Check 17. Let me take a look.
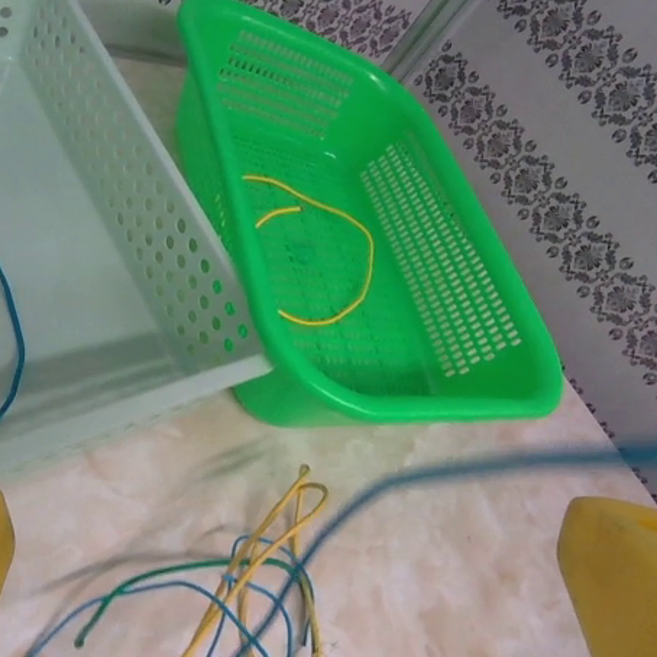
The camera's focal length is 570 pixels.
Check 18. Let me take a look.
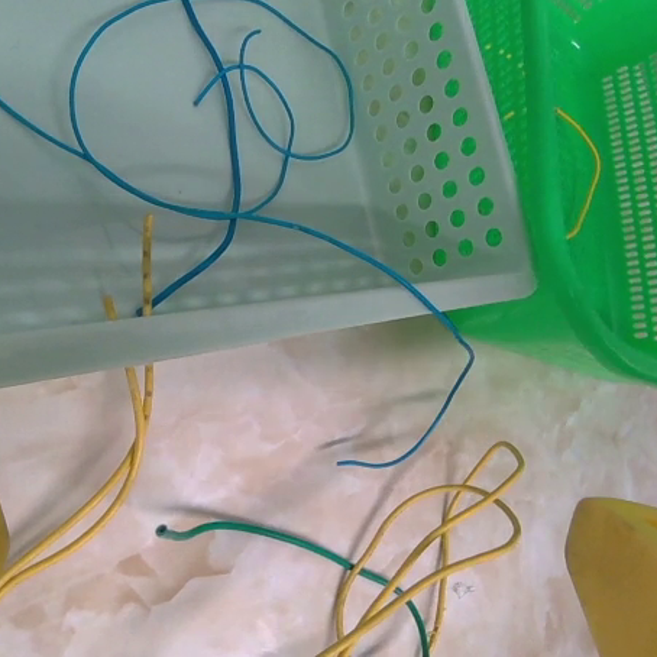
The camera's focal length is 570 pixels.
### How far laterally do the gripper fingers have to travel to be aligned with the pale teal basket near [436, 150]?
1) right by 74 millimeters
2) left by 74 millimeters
1

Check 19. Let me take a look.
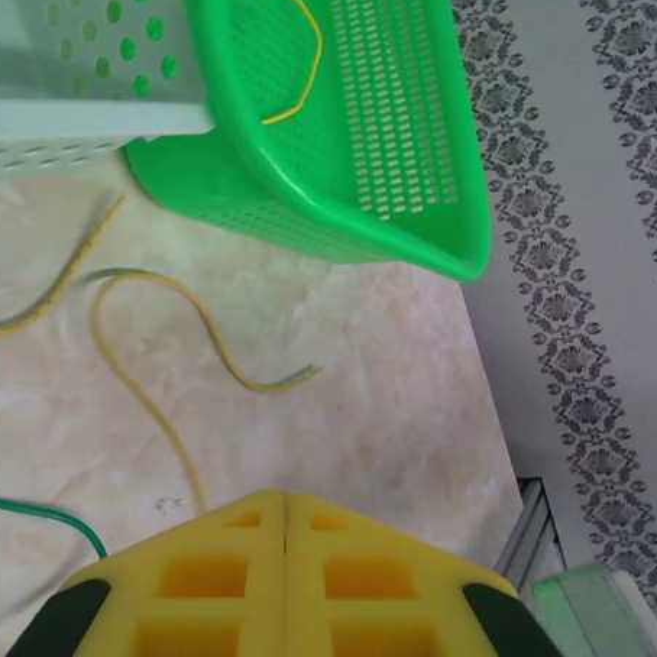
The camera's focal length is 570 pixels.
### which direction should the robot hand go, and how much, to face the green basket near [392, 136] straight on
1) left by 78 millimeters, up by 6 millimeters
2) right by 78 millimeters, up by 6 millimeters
2

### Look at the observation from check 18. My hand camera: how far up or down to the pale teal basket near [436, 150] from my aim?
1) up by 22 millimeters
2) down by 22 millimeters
1

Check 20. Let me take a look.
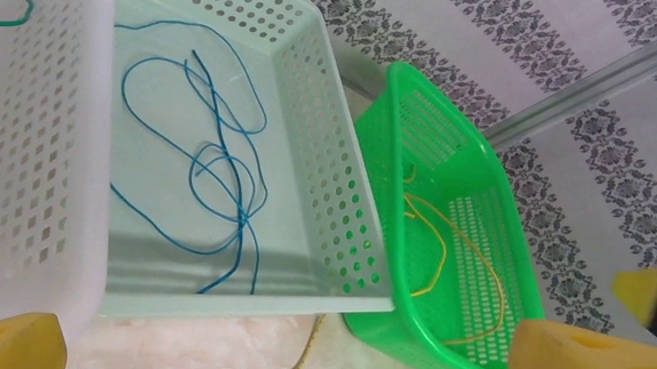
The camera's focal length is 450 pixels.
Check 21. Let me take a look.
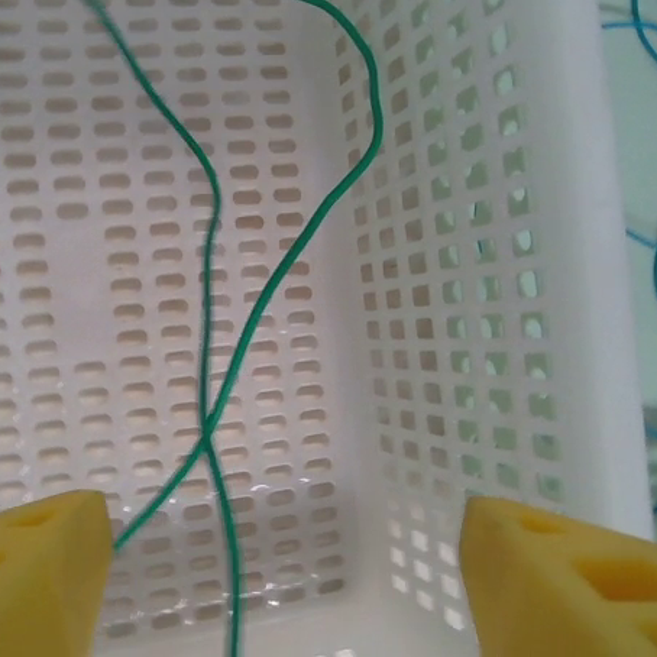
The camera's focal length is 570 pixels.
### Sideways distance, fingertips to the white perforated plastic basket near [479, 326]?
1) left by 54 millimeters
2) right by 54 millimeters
2

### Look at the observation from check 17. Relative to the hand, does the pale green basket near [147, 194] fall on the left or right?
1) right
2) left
2

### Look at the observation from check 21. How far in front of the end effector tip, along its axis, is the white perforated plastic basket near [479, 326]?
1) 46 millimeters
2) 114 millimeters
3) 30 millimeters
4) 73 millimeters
4

